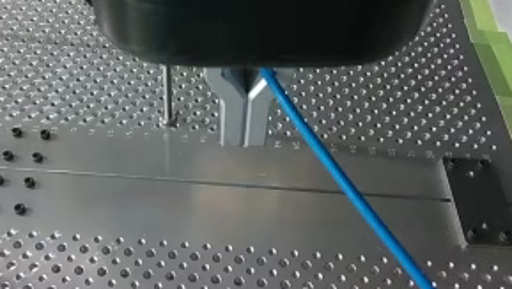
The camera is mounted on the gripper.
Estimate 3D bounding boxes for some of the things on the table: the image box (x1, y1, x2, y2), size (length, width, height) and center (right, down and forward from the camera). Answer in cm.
metal post: [161, 66, 175, 126], [1.5, 1.2, 6.7], [-9.2, -4.8, 56.0] cm

